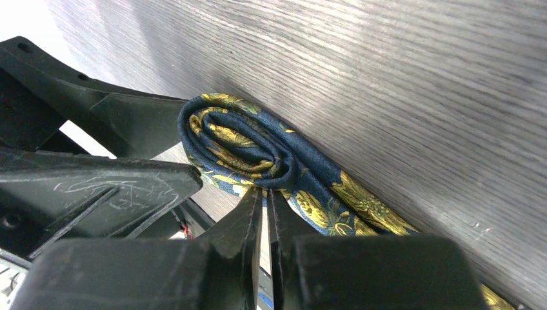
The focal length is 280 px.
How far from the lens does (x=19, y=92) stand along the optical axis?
0.154 meters

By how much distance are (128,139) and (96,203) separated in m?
0.067

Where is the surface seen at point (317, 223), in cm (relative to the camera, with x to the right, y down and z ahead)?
(2.1, 2.9, 12.6)

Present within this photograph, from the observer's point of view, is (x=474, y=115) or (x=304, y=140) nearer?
(x=474, y=115)

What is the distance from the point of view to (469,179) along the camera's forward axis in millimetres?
84

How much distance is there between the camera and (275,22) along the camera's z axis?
0.106 metres

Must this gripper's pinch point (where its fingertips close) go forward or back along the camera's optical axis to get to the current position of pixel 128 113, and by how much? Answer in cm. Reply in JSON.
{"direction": "forward", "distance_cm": 1.9}

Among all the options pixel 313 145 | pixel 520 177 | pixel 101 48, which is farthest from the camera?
pixel 101 48

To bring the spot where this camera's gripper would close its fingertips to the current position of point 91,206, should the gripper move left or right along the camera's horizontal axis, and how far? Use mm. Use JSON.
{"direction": "left", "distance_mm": 76}

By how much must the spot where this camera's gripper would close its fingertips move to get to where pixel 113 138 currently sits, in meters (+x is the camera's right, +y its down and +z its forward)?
(-0.098, -0.031, 0.030)

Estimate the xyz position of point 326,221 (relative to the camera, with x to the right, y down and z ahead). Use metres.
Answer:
(0.025, 0.028, 0.123)

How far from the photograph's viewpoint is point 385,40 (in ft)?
0.265

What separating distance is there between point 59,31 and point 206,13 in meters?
0.358

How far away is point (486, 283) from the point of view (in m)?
0.099

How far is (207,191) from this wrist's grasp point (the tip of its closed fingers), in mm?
140

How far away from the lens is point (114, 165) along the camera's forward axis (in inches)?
4.65

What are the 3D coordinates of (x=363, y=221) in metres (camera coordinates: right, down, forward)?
(0.039, 0.026, 0.116)

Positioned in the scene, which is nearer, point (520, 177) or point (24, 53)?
point (520, 177)

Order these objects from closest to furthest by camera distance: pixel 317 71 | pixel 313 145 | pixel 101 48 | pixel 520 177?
pixel 520 177 → pixel 317 71 → pixel 313 145 → pixel 101 48

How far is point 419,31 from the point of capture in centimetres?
7.4

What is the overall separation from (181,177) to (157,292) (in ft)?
0.320

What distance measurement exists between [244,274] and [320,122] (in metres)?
0.070

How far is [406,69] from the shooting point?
0.266 ft

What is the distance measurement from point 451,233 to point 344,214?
38 millimetres

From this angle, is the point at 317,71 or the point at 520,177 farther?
the point at 317,71

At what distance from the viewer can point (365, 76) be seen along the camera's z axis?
9.1 cm
